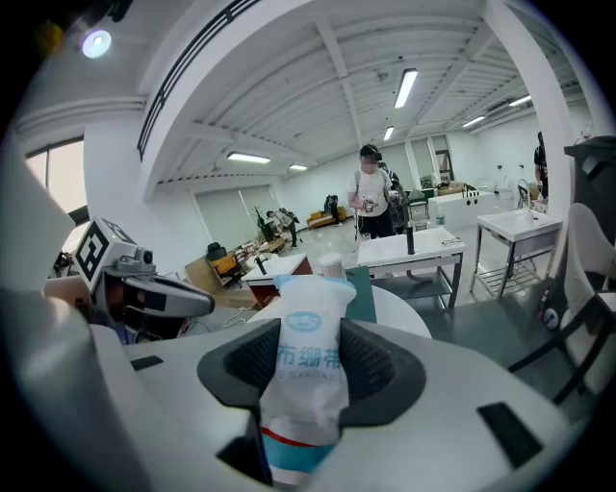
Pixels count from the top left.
Query: Which is nearer to us in this shot, the spot at pixel (376, 124) or the spot at pixel (424, 226)?
Result: The spot at pixel (424, 226)
Query: In three-dimensional space, how far apart are the spot at pixel (353, 258) and the spot at pixel (355, 152) (centimetres)? No need to be exact. Say it as you would aloud.
Result: Four hundred eighty-five centimetres
Query: Calculate the distance from the spot at pixel (424, 226) to the spot at pixel (376, 124). Report lengths in centimetres. No need to be exact. Say it as you would aloud.
Result: Three hundred forty-six centimetres
